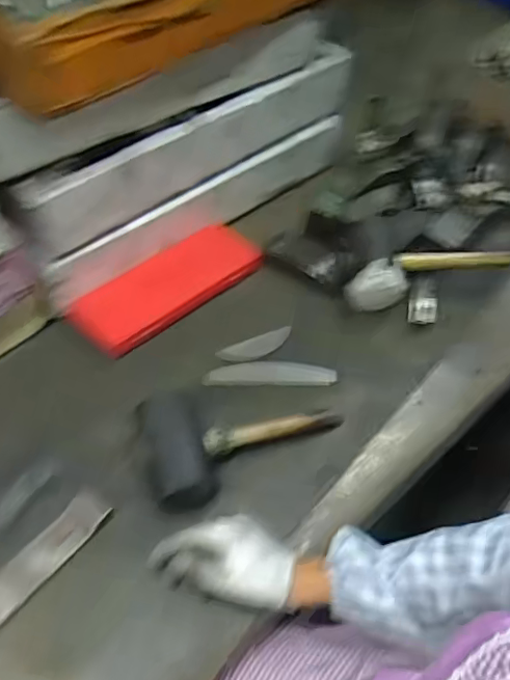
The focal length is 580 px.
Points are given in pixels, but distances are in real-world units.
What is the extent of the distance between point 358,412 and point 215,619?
0.301m

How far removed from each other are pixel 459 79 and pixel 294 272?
25.41 inches

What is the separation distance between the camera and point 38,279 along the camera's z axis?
71.2cm

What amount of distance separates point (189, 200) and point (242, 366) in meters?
0.258

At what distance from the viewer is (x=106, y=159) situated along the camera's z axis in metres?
0.724

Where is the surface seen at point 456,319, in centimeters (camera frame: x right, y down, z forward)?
(28.8, -2.9, 82.3)

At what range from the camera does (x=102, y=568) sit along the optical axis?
0.562 meters

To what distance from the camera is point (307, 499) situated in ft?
2.083

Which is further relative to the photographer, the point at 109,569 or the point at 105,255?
the point at 105,255

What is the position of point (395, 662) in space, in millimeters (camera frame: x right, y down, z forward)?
(138, 317, 548)

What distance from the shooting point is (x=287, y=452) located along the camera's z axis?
66.8 cm

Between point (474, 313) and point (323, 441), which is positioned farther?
point (474, 313)

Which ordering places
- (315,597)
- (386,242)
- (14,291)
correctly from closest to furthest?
(315,597), (14,291), (386,242)

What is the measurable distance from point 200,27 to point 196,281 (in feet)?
1.001

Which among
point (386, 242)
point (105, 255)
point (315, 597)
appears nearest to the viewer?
point (315, 597)

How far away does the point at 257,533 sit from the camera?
55.2cm

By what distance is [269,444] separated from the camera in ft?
2.185

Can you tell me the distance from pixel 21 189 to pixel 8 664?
479 millimetres

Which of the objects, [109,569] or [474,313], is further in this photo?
[474,313]

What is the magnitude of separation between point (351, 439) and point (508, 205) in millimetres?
543

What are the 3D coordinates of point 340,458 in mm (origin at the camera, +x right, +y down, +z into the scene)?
(101, 140, 676)

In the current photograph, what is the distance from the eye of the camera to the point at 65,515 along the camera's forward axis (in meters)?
0.575

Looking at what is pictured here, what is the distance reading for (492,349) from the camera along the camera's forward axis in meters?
0.807
